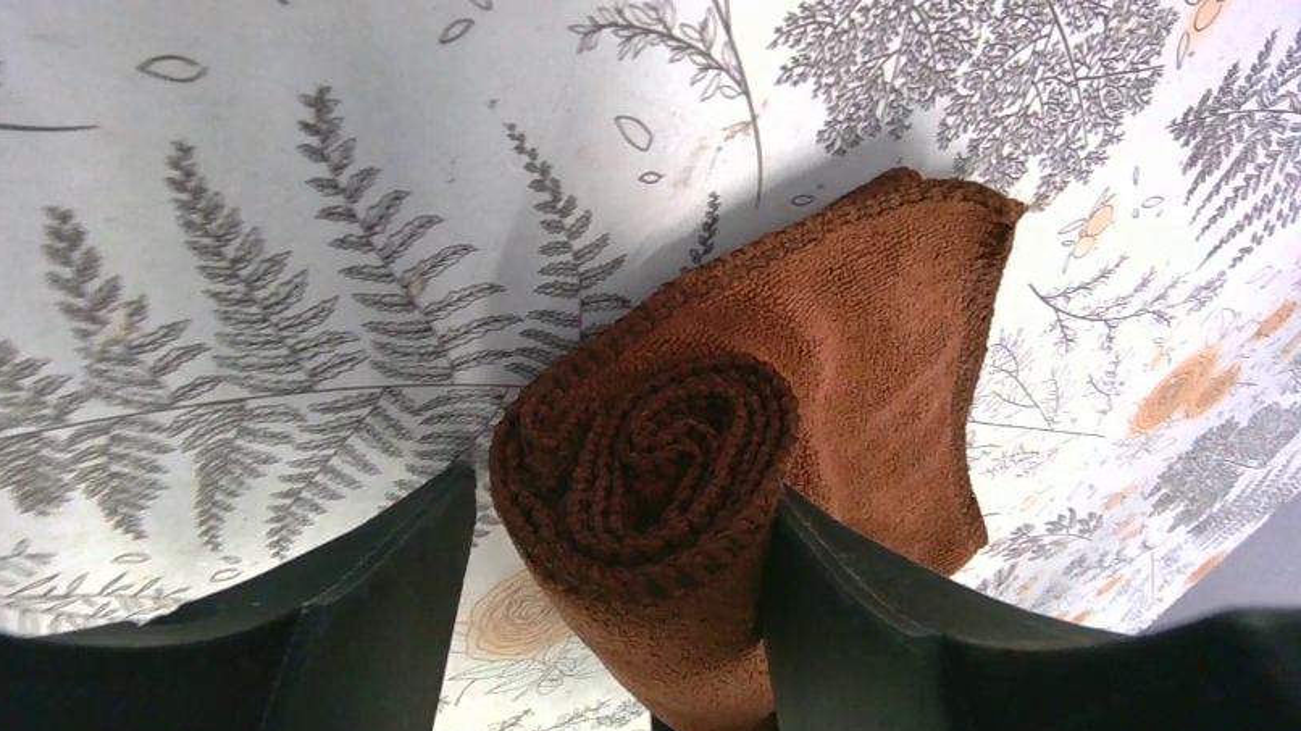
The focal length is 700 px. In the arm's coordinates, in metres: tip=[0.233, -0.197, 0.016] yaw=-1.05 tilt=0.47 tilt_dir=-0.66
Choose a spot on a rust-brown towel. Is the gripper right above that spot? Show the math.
Rust-brown towel: pixel (660, 407)
Going straight down, the gripper lands at: (607, 485)
Offset right in the image ~ 0.009 m
Offset up in the image ~ 0.022 m
Image right, in the arm's axes = (cos(yaw), sin(yaw)) = (cos(-1.05), sin(-1.05)) = (0.498, -0.867)
Image up, in the arm's axes = (-sin(yaw), cos(yaw)) = (0.867, 0.498)
Move = offset right * image right + offset up * image up = 0.009 * (0.498, -0.867) + 0.022 * (0.867, 0.498) = (0.024, 0.003) m
Target = tip + move = (0.233, -0.197) + (0.024, 0.003) = (0.257, -0.194) m
Distance to move = sqrt(0.024**2 + 0.003**2) = 0.024 m
Lined up (within 0.02 m)? 0.024 >= 0.02, so no
